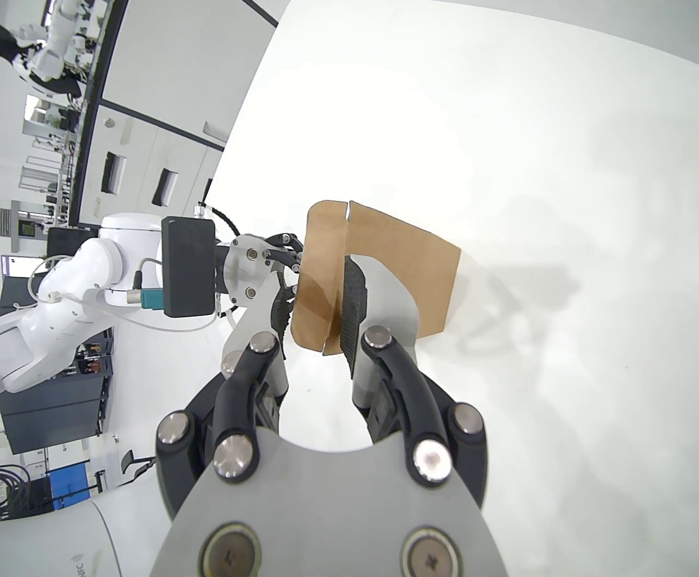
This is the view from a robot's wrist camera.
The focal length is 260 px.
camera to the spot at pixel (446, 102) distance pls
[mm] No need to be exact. About 250 millimetres.
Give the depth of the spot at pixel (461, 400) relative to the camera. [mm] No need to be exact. 233 millimetres.
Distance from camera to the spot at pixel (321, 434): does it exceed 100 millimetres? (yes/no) Yes.
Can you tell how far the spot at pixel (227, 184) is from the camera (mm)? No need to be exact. Looks like 543 millimetres.
